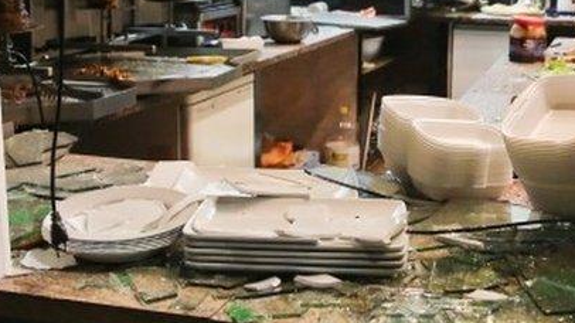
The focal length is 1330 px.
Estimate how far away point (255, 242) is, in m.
1.55
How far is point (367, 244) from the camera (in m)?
1.53
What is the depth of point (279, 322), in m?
1.43
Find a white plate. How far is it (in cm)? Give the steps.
Position in the image: (298, 259)
Endpoints: (184, 257), (402, 262)
Size in pixels = √((402 − 184)² + (262 − 257)²) = 218 px
Physical size ≈ 25.3 cm
Distance = focal length × physical size ÷ size in pixels = 1330 × 25.3 ÷ 218 = 154.4 cm
